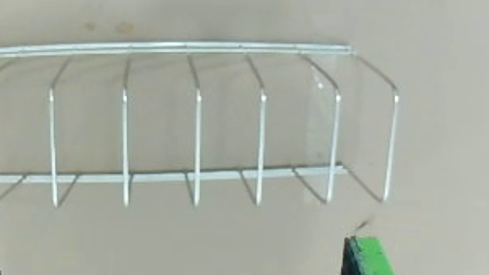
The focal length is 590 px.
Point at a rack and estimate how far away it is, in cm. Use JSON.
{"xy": [171, 85], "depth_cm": 39.6}
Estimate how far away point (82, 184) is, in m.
0.410
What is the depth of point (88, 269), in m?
0.427
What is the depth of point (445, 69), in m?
0.402
